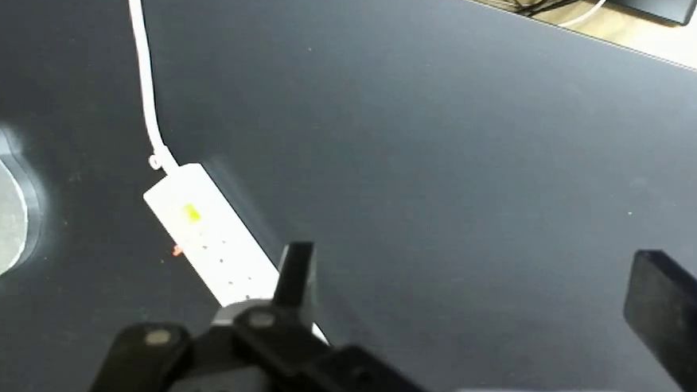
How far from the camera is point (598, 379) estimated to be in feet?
1.730

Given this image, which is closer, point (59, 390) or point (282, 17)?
point (282, 17)

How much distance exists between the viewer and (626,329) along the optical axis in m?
0.516

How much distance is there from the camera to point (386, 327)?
561 millimetres

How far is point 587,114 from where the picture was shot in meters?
0.494

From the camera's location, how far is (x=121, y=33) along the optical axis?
56.7 centimetres

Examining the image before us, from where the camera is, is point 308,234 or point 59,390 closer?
point 308,234

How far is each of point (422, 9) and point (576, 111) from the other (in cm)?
15.9

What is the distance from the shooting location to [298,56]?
535 mm

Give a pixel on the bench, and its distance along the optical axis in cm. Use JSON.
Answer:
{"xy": [489, 160], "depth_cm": 51.7}

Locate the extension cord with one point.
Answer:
(215,241)

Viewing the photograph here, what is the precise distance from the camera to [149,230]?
1.949 feet

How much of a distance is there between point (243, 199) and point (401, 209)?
0.503 feet

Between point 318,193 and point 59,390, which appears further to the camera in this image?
point 59,390

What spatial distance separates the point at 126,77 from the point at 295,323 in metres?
0.520

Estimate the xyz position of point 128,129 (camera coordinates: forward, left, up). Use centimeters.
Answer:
(58.1, 21.6, 6.6)

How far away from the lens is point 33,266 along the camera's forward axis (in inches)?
24.75

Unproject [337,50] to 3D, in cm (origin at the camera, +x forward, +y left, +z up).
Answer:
(52.8, 0.9, 13.1)

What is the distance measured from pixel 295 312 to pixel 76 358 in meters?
0.602
